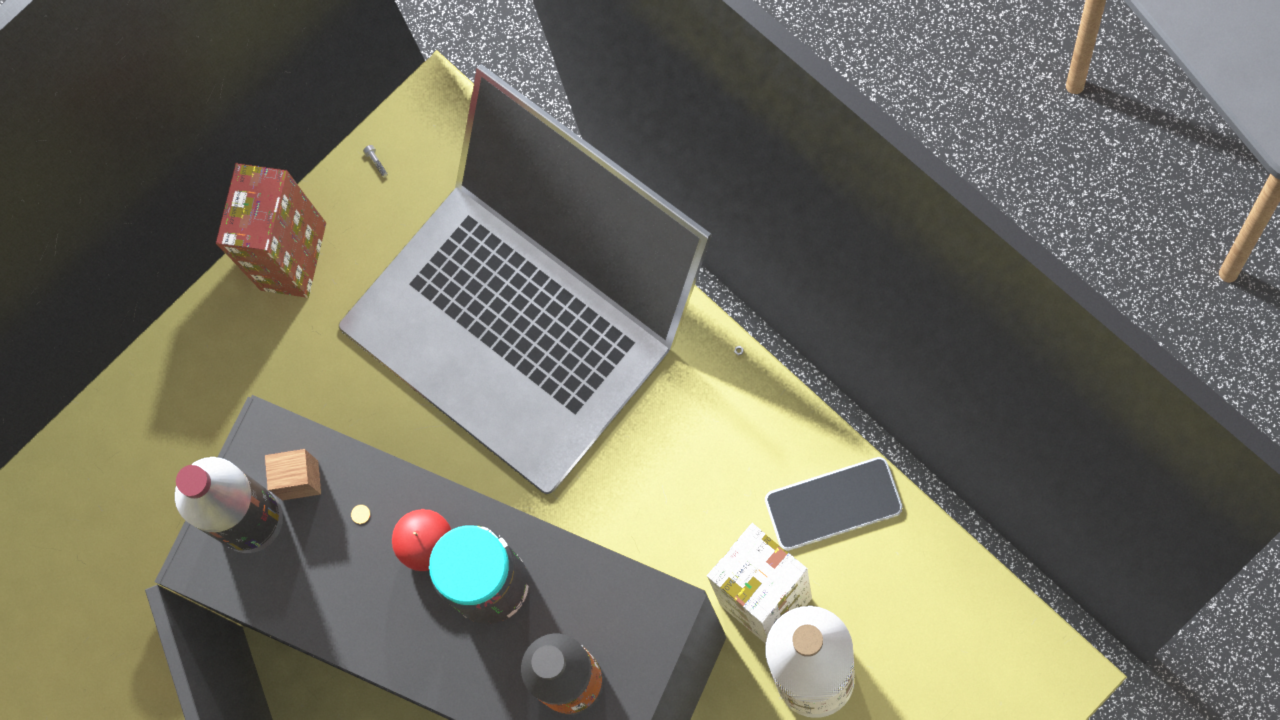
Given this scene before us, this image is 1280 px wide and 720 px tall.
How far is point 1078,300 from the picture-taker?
1899mm

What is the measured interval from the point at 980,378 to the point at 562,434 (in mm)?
496

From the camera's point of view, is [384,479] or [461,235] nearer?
[384,479]

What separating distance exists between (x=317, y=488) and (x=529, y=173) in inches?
19.45

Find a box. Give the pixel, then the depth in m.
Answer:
(759, 582), 2.109 m

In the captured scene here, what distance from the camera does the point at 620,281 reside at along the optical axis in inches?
92.96

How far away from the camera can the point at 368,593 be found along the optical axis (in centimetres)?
204.2

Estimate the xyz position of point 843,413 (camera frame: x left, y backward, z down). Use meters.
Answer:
(-0.308, -3.071, 0.081)

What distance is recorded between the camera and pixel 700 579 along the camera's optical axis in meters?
2.312

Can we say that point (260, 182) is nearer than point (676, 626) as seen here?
No

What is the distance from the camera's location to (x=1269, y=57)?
2.668m

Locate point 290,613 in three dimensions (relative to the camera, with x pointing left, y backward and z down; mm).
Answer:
(352, -2045, 256)

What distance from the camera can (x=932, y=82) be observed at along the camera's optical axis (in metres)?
3.201

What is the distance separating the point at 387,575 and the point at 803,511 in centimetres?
51.8

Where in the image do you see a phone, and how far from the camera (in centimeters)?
(833, 503), 231.1 centimeters

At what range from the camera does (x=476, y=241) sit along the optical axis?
8.003 ft

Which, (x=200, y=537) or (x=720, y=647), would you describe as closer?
(x=200, y=537)

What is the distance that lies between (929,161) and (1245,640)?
4.194 feet

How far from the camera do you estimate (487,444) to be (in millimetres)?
2370
